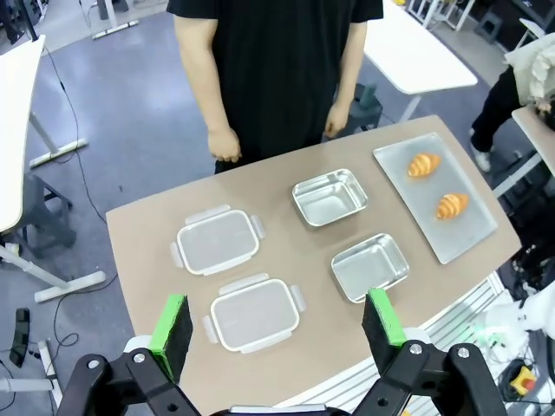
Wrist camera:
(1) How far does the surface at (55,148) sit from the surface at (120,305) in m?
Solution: 1.20m
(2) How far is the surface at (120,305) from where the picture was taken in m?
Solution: 1.49m
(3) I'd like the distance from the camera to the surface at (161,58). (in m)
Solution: 2.35m
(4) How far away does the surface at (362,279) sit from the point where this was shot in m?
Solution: 0.76m
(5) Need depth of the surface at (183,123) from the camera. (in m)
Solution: 2.05m
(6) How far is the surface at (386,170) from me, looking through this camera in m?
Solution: 0.92m
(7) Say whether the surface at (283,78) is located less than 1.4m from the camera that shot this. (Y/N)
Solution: Y
